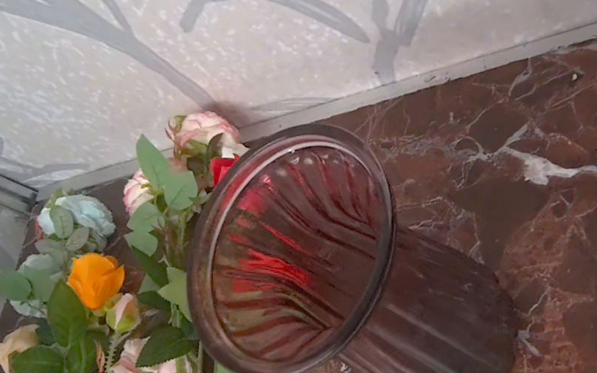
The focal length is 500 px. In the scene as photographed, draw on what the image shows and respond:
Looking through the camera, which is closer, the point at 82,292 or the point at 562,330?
the point at 562,330

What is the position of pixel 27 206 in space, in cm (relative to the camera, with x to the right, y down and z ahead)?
(-39.5, 2.7, 81.5)

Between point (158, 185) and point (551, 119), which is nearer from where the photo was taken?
point (551, 119)

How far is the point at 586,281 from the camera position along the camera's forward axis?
320 mm

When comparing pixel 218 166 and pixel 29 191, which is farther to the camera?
pixel 29 191

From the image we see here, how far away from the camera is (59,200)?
1.999ft

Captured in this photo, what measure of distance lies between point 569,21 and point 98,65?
455mm

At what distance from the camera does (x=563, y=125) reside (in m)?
0.37

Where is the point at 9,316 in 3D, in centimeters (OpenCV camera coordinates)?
(-35.7, 15.3, 69.3)

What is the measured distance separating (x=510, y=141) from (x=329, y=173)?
232 millimetres

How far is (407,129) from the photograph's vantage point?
0.45 meters

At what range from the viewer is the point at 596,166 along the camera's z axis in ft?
1.13

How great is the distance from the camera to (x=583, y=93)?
370mm

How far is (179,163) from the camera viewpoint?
1.743 ft

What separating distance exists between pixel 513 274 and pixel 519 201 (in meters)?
0.05

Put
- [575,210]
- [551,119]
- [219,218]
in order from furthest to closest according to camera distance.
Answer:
[551,119], [575,210], [219,218]

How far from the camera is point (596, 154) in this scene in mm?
347

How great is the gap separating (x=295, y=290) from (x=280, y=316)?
0.065 ft

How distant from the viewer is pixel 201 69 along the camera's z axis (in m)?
0.53

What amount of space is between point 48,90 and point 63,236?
15.3 cm

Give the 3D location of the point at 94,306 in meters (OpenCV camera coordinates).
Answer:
(-0.204, 0.115, 0.551)

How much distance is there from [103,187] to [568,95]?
22.11 inches

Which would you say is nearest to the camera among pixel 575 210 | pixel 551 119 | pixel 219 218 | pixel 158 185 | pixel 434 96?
pixel 219 218
